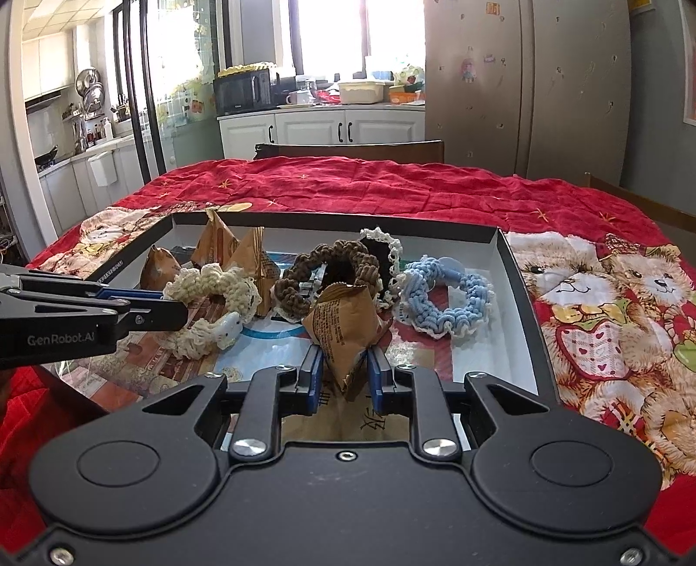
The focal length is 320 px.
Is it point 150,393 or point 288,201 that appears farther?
point 288,201

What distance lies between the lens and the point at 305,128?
173.1 centimetres

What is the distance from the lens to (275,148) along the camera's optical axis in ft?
2.463

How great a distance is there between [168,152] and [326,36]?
1315 millimetres

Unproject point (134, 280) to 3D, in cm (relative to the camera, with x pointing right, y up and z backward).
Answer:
(-19.6, -0.6, -25.6)

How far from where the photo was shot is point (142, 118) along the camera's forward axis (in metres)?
1.446

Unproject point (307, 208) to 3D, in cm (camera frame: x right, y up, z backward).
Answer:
(-4.7, 8.0, -39.0)

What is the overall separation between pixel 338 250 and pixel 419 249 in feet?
0.237

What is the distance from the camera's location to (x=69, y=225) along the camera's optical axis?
2527 mm

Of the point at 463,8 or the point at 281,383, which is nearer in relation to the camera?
the point at 281,383

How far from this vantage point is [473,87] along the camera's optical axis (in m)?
1.045

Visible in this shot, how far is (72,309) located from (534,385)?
0.217 m

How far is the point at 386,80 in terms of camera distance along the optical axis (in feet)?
5.526

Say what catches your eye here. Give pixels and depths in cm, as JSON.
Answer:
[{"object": "cream crocheted scrunchie", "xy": [209, 283], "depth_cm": 19.6}, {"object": "brown scrunchie", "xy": [330, 265], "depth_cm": 22.7}]

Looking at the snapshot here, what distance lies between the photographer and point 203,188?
1.594 feet

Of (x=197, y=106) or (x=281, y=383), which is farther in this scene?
(x=197, y=106)

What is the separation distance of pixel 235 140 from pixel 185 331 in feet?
6.773

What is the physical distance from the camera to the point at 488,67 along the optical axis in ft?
3.206
